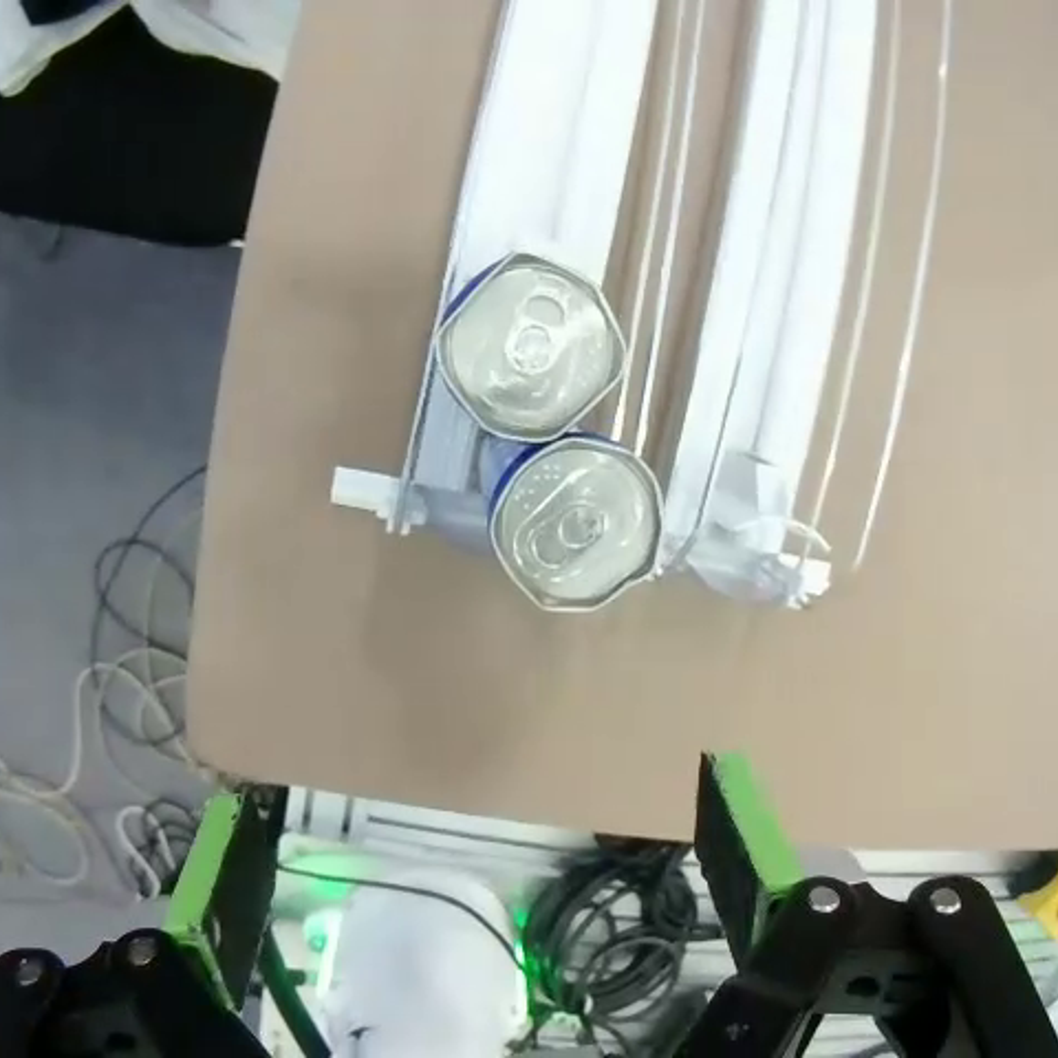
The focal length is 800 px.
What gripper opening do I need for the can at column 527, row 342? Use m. 0.049m
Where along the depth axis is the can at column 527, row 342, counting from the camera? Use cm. 21.5cm
